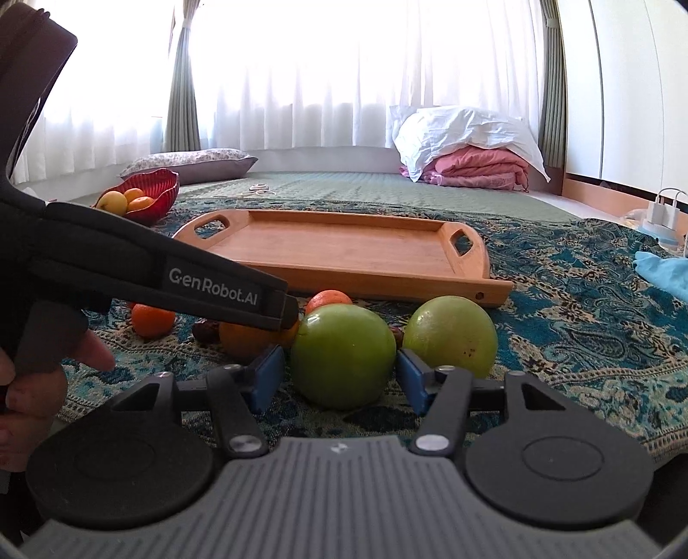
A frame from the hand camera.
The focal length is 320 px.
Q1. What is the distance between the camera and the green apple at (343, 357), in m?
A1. I'd say 0.13 m.

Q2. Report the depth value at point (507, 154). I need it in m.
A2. 1.26 m from the camera.

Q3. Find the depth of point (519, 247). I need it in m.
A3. Roughly 0.45 m.

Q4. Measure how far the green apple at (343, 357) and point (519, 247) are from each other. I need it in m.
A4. 0.43 m or so.

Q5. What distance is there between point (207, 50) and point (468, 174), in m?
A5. Roughly 1.71 m.

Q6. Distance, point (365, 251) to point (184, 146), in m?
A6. They're about 1.72 m apart.

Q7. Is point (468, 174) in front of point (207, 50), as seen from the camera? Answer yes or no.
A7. yes

